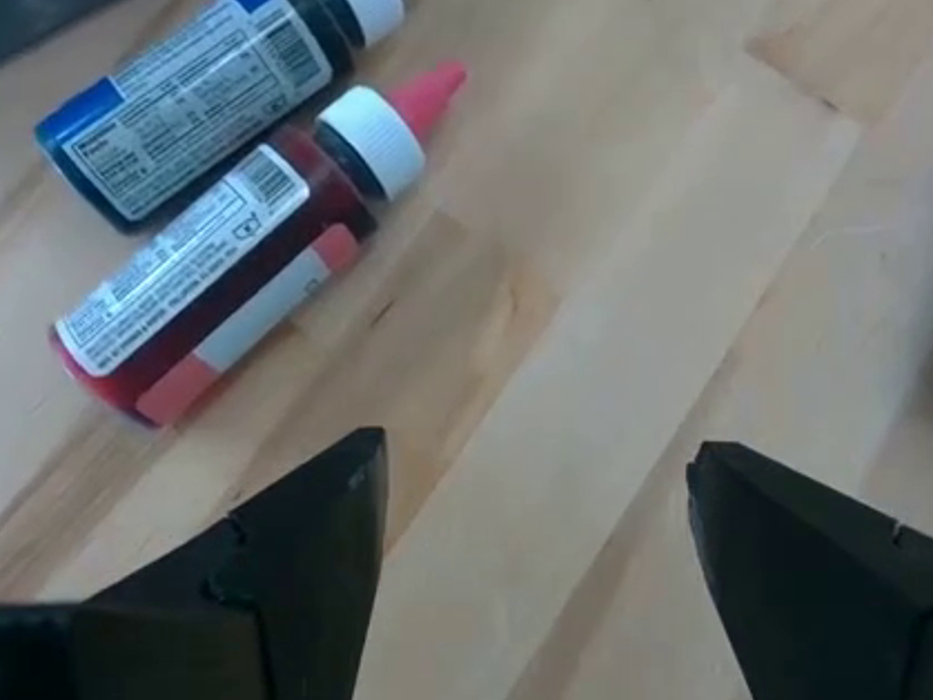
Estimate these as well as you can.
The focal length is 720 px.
How wide is the red-capped bottle at [272, 232] from the gripper's point of view?

roughly 3 centimetres

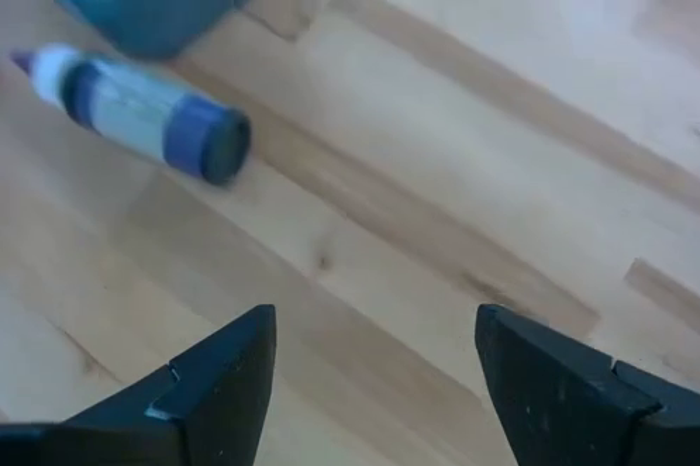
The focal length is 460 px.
How wide is the purple-labelled bottle at [144, 111] from the gripper's point of view?

roughly 3 centimetres

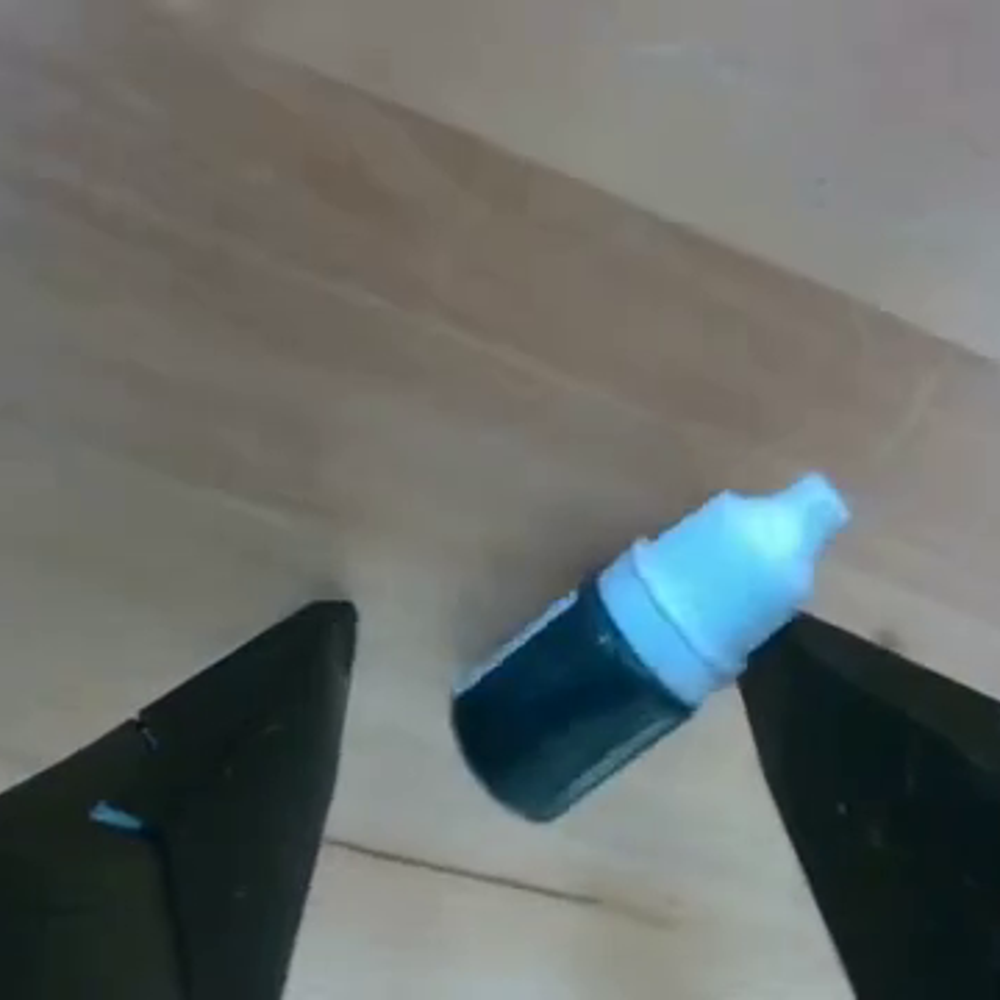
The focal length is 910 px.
How wide is the stray bottle at [643, 640] from the gripper's point of view?

roughly 2 centimetres

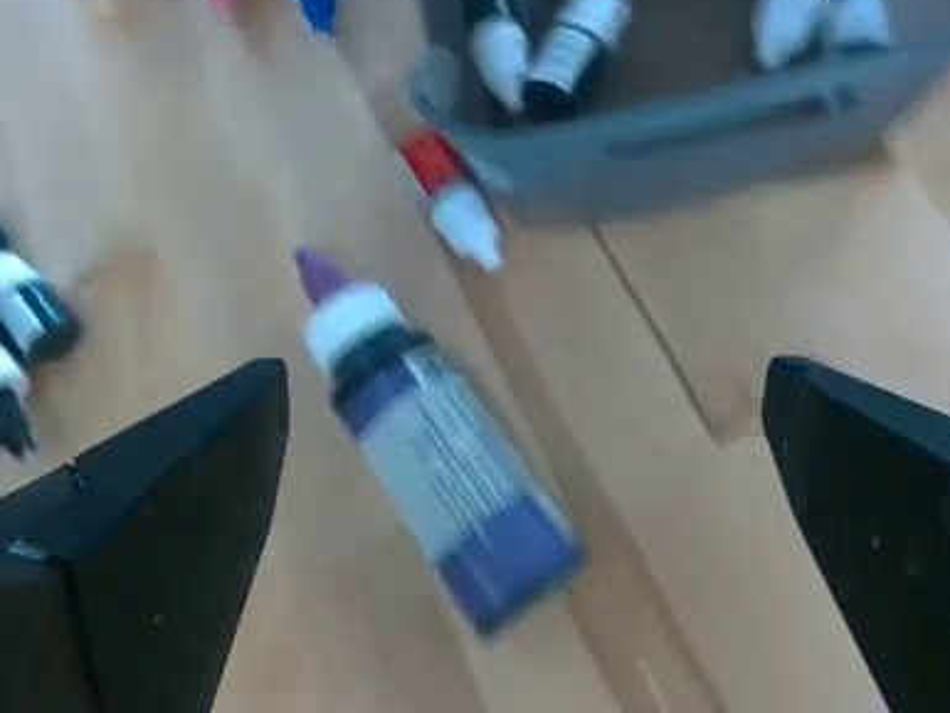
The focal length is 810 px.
How wide is the purple-capped bottle at [487, 524] from the gripper's point of view?

roughly 3 centimetres

